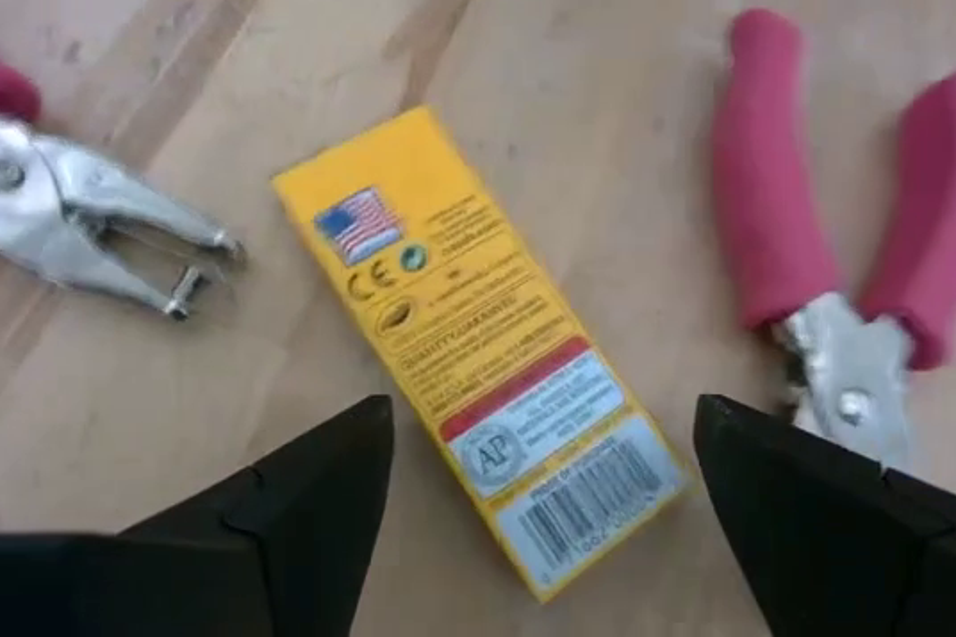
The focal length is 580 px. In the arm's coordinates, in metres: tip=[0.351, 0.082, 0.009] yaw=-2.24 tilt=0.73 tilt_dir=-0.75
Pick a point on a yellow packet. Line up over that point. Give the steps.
Yellow packet: at (486, 359)
Going straight down, the gripper lands at: (544, 415)
Error right in the picture ≈ -0.011 m
Error up in the picture ≈ 0.011 m
Picture right, in the arm's axes = (cos(yaw), sin(yaw)) = (cos(-2.24), sin(-2.24)) = (-0.620, -0.784)
Picture up, in the arm's axes = (-sin(yaw), cos(yaw)) = (0.784, -0.620)
Move = error right × picture right + error up × picture up = -0.011 × (-0.620, -0.784) + 0.011 × (0.784, -0.620) = (0.015, 0.002) m
New position = tip + move = (0.351, 0.082) + (0.015, 0.002) = (0.366, 0.084) m
Length of the move = √(0.015² + 0.002²) = 0.015 m
Lined up before the move (within 0.02 m)? 0.015 < 0.02, so yes
